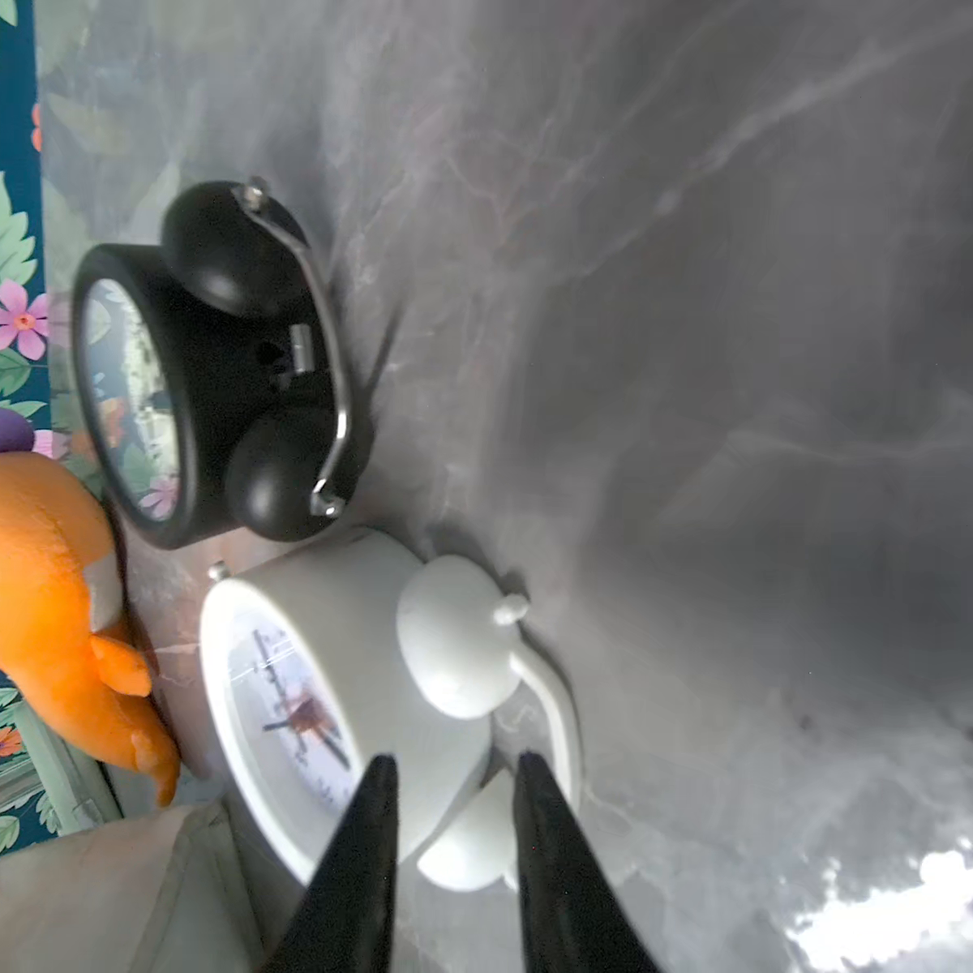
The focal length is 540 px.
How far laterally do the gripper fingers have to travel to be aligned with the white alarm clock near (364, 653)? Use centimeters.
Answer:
1.7 to the left
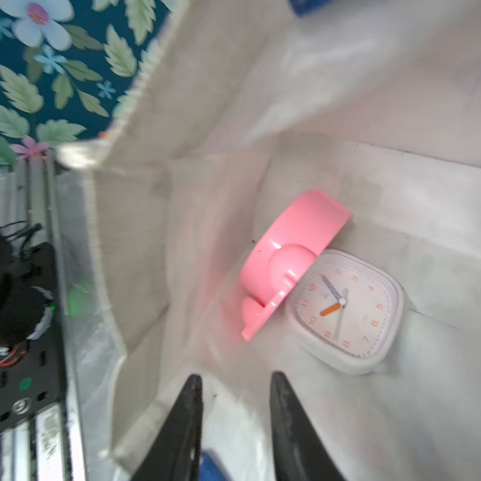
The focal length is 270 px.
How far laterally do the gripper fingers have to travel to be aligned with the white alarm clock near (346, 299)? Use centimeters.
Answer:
10.6 to the right
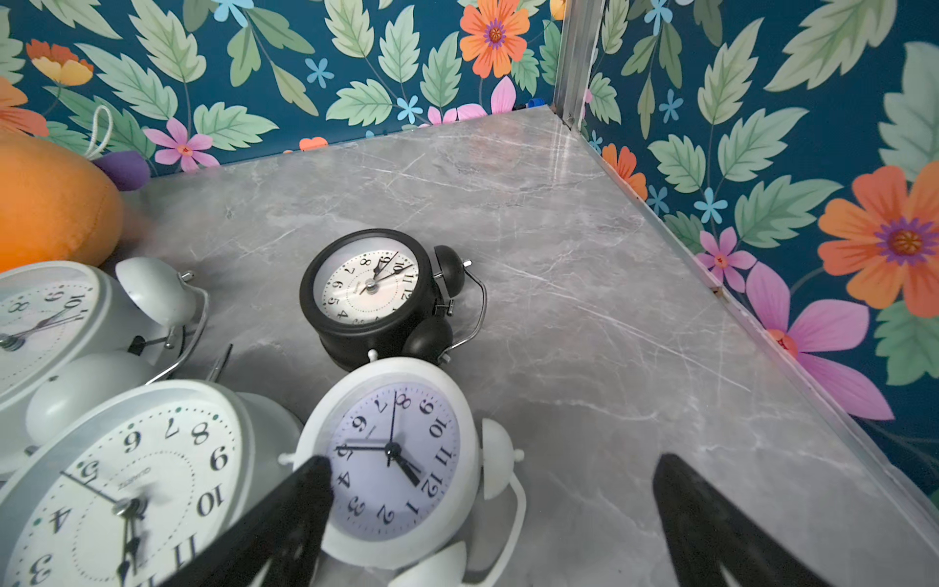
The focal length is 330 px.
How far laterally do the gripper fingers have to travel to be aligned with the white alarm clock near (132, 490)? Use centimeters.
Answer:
15.0 to the left
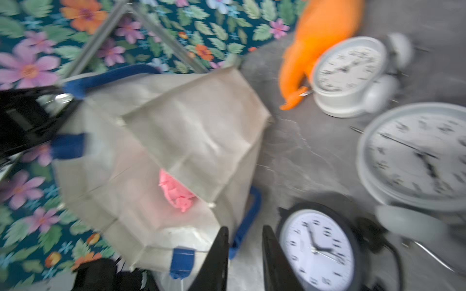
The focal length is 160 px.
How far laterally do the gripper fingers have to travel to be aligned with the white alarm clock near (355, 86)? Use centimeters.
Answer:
15.4 to the right
